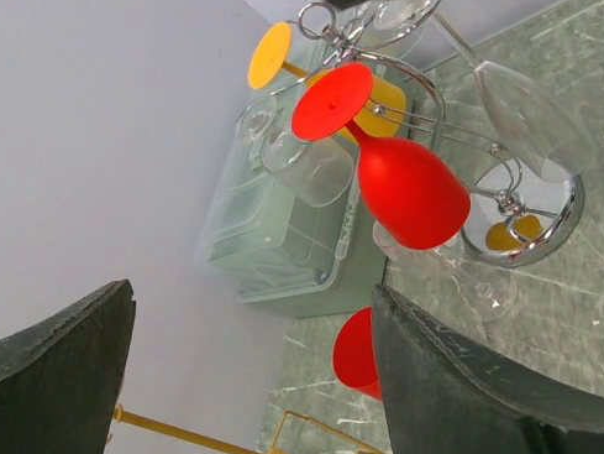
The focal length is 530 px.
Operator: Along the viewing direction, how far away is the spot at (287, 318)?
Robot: around 89.3 centimetres
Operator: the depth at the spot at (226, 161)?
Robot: around 86.5 centimetres
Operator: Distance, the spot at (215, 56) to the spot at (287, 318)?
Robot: around 46.1 centimetres
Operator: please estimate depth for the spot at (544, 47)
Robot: around 76.8 centimetres
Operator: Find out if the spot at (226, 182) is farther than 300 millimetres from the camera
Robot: yep
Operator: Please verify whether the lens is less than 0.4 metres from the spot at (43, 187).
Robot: nope
